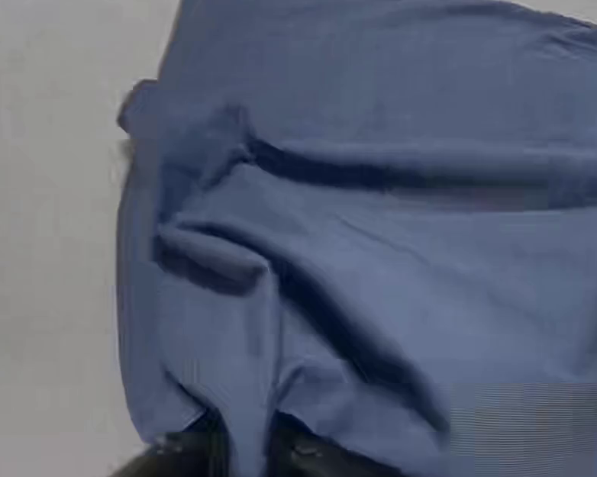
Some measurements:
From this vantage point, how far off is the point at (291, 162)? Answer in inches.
6.6 in
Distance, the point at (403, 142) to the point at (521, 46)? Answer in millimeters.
149 mm
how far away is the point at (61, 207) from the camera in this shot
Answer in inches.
6.2 in
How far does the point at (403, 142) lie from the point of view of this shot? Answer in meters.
0.177 m
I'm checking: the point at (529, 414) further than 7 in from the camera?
no
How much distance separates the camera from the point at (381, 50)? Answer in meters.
0.225 m
